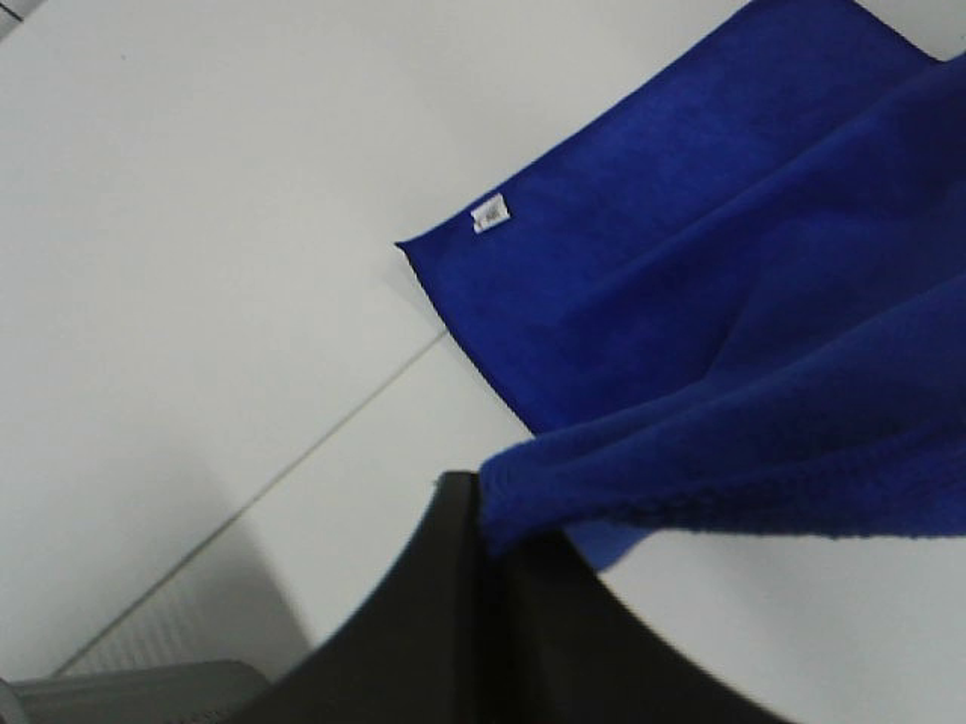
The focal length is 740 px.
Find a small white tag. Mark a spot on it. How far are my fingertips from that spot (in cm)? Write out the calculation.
Where the fingertips would meet: pixel (479, 524), depth ≈ 12.1 cm
Small white tag: pixel (491, 216), depth ≈ 52.7 cm
Forward = object depth − fingertip depth = 52.7 − 12.1 = 40.6 cm
Right of the fingertips ≈ 0.8 cm
Down from the fingertips ≈ -11.2 cm
Total distance = √(forward² + right² + down²) = √(40.6² + 0.8² + (-11.2)²) = 42.1 cm
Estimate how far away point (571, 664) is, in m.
0.067
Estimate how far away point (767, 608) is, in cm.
40.0
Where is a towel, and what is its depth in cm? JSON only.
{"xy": [725, 347], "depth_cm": 44.1}
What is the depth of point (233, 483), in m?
0.534
